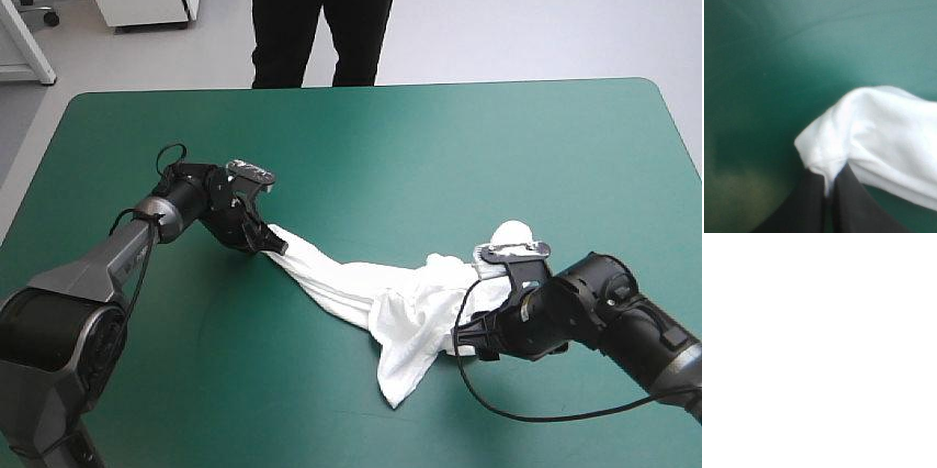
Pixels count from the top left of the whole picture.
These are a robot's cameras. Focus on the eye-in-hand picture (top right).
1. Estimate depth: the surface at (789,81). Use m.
The surface at (789,81) sits about 0.116 m away.
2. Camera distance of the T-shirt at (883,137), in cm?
Roughly 11.7 cm from the viewpoint.
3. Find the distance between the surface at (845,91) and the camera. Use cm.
It's about 11.6 cm away.
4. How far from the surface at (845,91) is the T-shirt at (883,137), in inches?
About 1.0 in, straight-line.
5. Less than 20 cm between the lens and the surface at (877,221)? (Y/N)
Y
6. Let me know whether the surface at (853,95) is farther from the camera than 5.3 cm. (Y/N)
Y
